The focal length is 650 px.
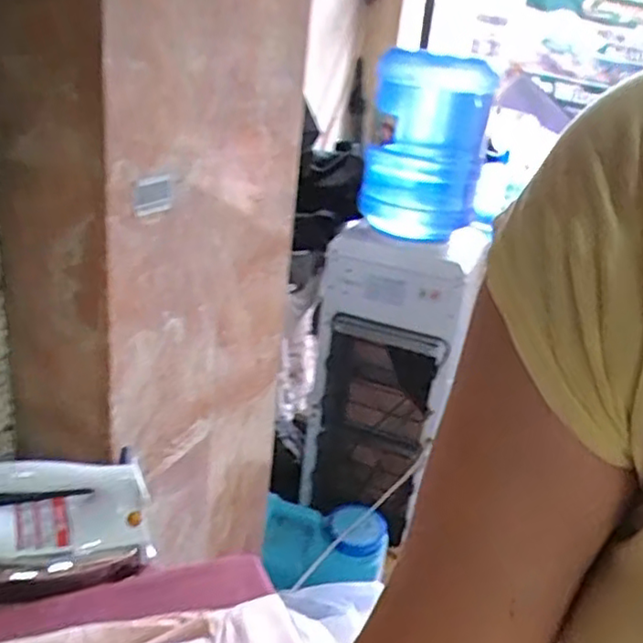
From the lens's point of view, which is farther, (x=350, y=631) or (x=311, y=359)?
(x=311, y=359)

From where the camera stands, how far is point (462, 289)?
1.360 m

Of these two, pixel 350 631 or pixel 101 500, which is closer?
pixel 101 500

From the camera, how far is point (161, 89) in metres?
0.678

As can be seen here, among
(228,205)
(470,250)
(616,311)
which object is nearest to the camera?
(616,311)

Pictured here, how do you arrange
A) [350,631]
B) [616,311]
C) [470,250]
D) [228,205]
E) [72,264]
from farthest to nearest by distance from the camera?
[470,250]
[350,631]
[228,205]
[72,264]
[616,311]

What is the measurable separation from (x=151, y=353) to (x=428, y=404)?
0.866 m

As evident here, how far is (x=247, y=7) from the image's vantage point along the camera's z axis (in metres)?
0.806

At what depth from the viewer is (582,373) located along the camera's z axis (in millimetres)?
218

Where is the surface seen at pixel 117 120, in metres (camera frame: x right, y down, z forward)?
(-0.192, -0.190, 0.606)

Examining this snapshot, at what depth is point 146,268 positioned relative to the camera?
72.5 cm

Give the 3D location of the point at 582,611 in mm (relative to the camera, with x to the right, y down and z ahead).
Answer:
(101, 112, 257)

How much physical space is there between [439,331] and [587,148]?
122.4 centimetres

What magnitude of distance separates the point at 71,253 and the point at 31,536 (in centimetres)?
28.3

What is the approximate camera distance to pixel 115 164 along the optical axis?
0.633 meters

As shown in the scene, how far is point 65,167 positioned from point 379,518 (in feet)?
3.161

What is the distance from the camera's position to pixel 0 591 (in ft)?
2.013

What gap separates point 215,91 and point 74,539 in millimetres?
519

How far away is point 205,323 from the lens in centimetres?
86.8

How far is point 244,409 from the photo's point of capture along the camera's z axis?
105.4cm

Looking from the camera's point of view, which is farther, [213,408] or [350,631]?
[350,631]

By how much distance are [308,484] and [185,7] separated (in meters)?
1.232

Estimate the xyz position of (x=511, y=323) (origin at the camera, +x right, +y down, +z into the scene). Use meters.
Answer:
(0.069, 0.001, 0.236)
